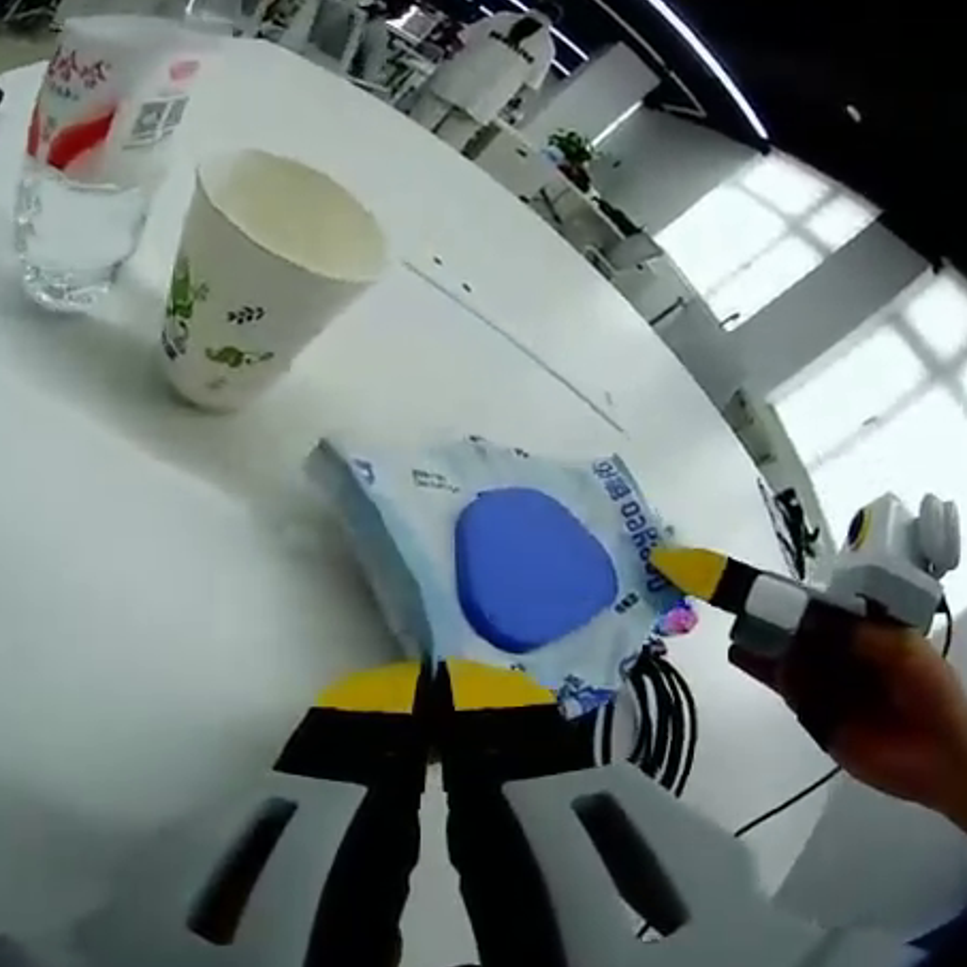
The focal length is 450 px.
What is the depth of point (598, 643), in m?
0.170
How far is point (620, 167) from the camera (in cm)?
428.2
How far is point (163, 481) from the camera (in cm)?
13.3
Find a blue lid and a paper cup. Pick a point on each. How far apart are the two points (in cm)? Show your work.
Blue lid: pixel (536, 575), depth ≈ 16.5 cm
Paper cup: pixel (238, 334), depth ≈ 12.3 cm
Difference across the image ≈ 12.7 cm
Depth difference = 16.5 - 12.3 = 4.2 cm
Total distance = √(difference across the image² + depth difference²) = √(12.7² + 4.2²) = 13.4 cm
